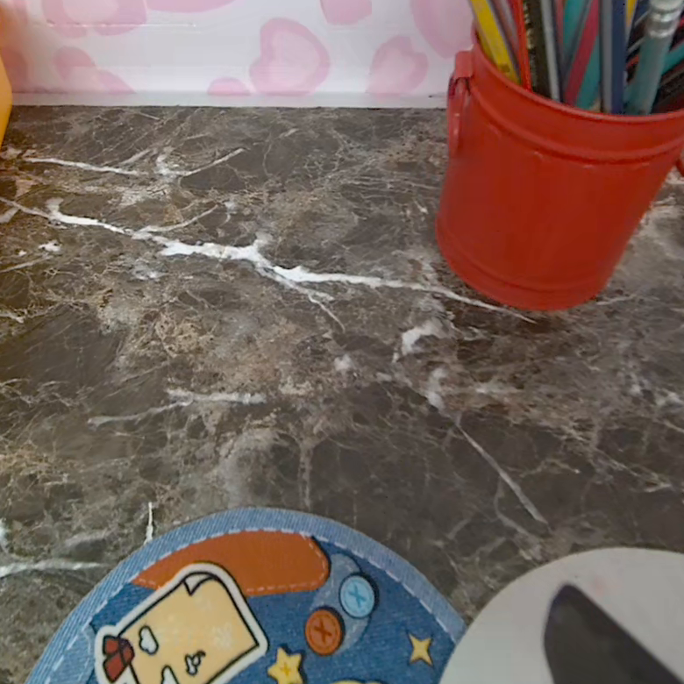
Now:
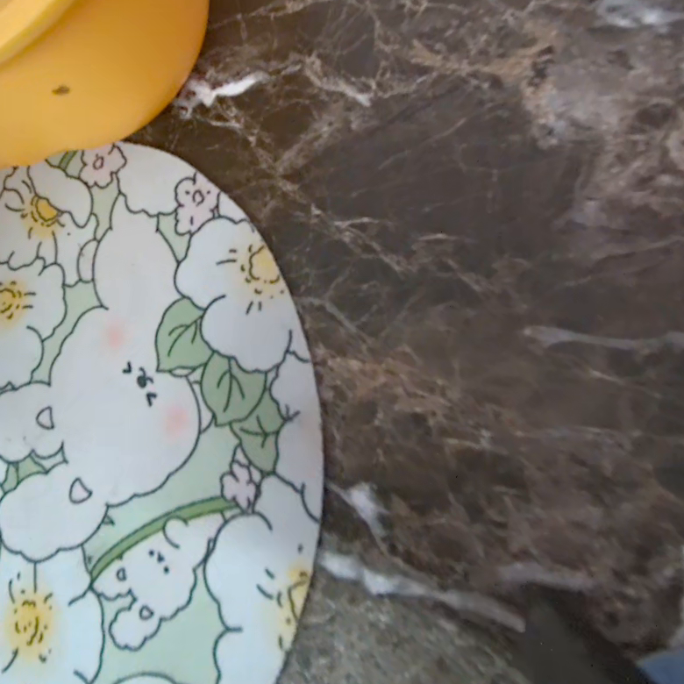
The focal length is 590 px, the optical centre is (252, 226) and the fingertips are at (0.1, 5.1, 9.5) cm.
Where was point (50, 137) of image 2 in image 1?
out of view
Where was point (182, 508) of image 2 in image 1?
out of view
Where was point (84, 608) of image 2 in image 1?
out of view
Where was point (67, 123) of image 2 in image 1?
out of view
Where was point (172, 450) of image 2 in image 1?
out of view
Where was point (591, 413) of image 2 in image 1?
[115, 452]
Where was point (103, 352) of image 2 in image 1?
out of view
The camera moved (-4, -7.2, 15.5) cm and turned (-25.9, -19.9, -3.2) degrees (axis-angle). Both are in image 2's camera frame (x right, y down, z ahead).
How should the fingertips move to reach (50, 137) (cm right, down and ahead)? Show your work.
Match in image 1: out of view, so can't triangulate
Estimated depth ~ 16.9 cm
Right of the camera = (x - centre x) * depth / focal length = (50 - 252) * 16.9 / 590 = -5.8 cm
Down from the camera = (y - centre y) * depth / focal length = (137 - 226) * 16.9 / 590 = -2.5 cm
Offset = (right, down, depth) - fingertips = (-5.8, -2.5, 16.9) - (0.1, 5.1, 9.5) = (-5.9, -7.6, 7.4) cm
Would closing now pinch that exact spot? no
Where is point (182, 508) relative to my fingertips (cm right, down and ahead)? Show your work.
Match in image 1: out of view, so can't triangulate
Estimated depth ~ 15.4 cm
Right of the camera ~ -1.8 cm
Down from the camera ~ 6.9 cm
Offset = (right, down, depth) - fingertips = (-1.8, 6.9, 15.4) - (0.1, 5.1, 9.5) = (-1.9, 1.8, 5.9) cm
Would closing now pinch that exact spot? no
